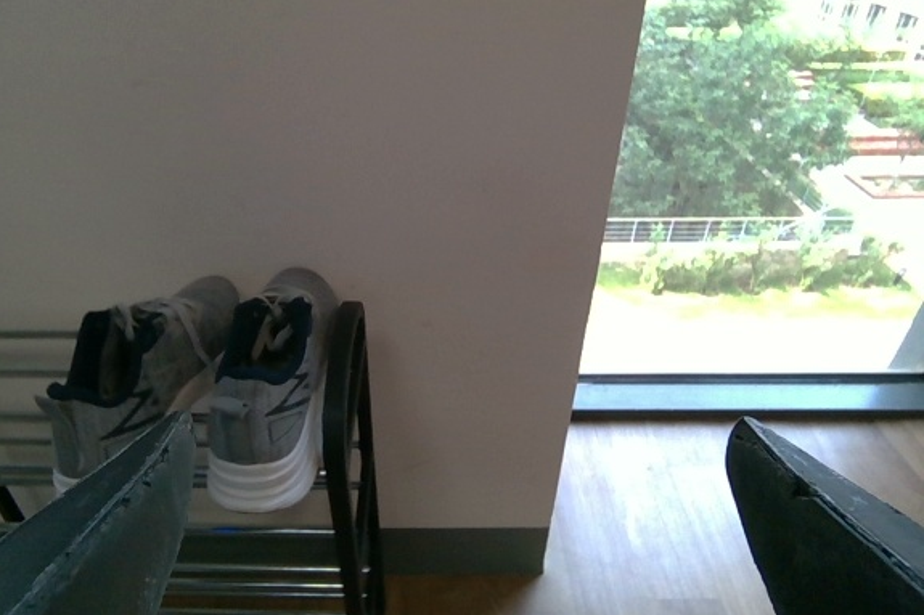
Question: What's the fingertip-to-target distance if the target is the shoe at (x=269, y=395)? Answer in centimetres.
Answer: 36.4

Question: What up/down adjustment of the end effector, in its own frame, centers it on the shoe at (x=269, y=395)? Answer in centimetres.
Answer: down 21.6

